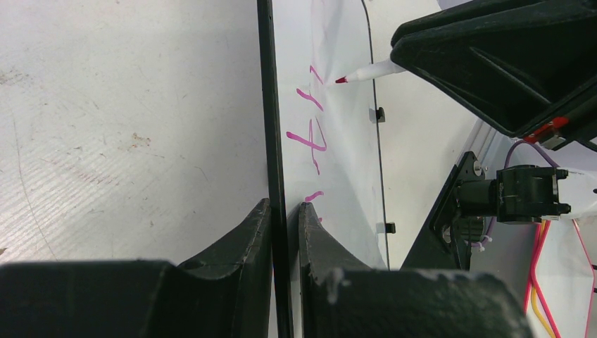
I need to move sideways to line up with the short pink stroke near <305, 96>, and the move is 1 cm to the right.
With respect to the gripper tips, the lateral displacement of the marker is 6 cm to the right.
